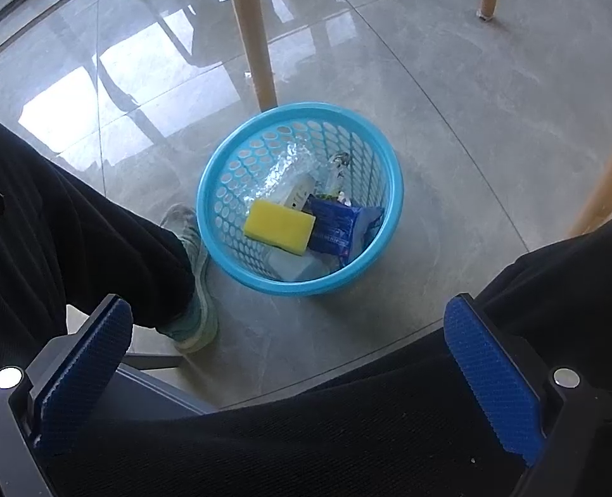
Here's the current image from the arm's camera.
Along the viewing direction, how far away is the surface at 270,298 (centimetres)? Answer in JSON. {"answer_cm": 70.4}
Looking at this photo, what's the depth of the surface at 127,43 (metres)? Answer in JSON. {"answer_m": 1.031}
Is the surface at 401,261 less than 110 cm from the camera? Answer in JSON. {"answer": true}
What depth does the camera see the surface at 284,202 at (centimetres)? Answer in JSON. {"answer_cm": 56.9}
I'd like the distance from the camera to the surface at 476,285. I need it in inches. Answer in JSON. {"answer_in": 25.2}
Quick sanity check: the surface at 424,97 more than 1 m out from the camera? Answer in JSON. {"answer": false}
